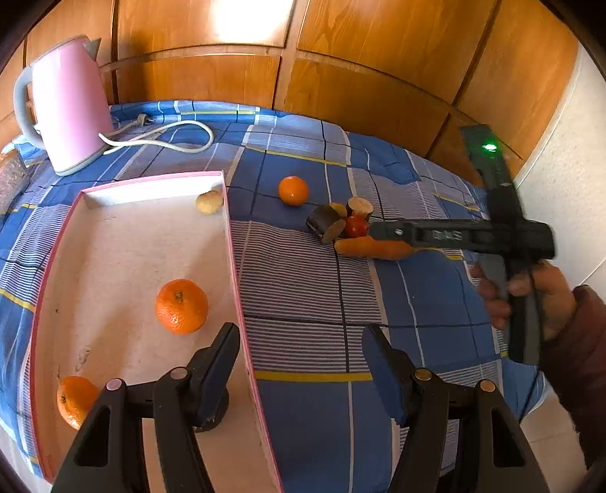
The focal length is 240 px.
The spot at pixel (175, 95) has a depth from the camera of 36.6 centimetres.
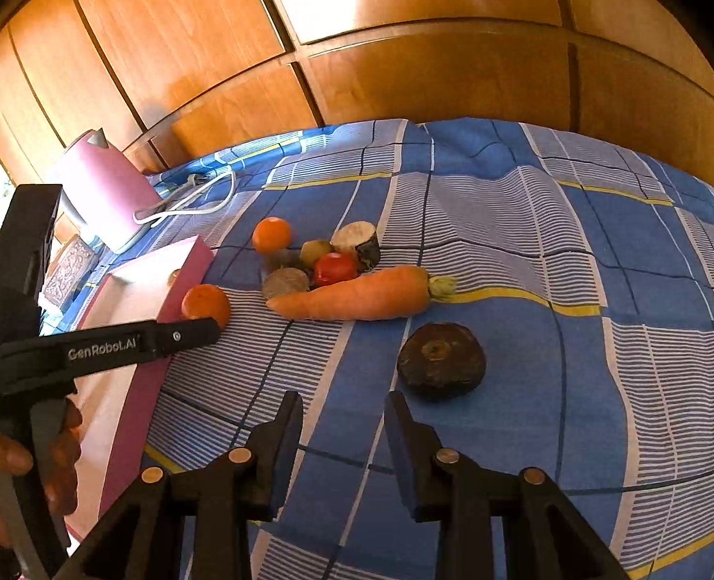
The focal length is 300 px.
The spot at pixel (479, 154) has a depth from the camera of 27.7 centimetres.
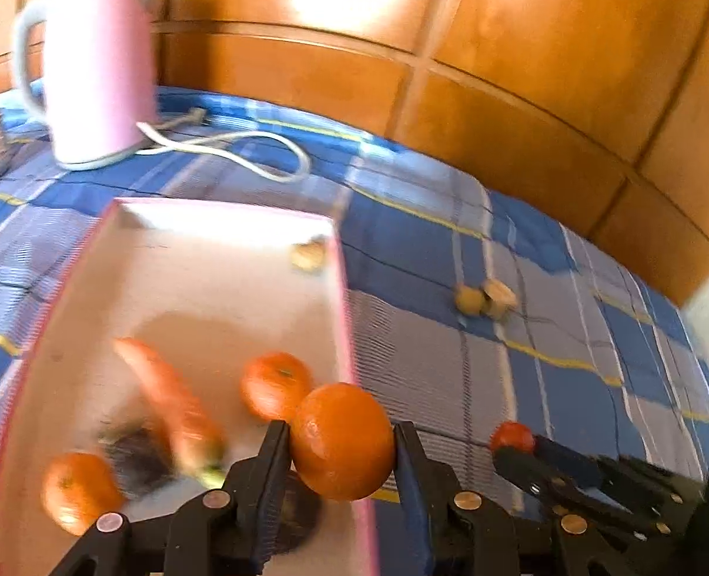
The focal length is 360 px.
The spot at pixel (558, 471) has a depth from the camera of 15.1 centimetres.
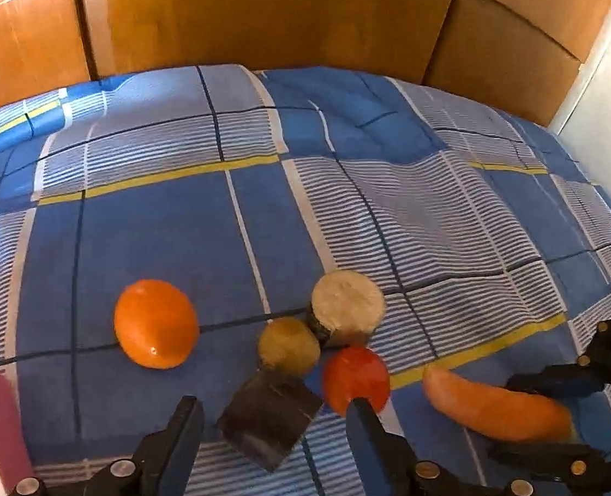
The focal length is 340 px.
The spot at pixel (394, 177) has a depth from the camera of 23.6 centimetres.
